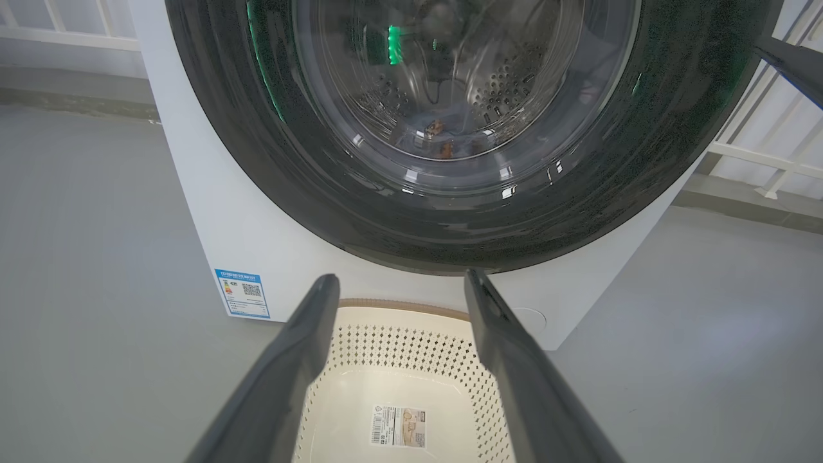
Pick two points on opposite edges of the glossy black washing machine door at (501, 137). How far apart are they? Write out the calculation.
Real span ≈ 45.6 cm
Edges: (220, 137), (712, 137)
Apparent span = 712 − 220 = 492 px
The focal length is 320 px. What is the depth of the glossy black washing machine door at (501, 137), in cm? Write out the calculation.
Depth = focal length × real span ÷ apparent span = 320 × 45.6 ÷ 492 = 29.7 cm
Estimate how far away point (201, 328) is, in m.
0.513
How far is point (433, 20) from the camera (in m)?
0.294
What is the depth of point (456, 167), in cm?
36.1
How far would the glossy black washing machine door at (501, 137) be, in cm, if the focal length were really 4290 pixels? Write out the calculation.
Depth = focal length × real span ÷ apparent span = 4290 × 45.6 ÷ 492 = 397.6 cm
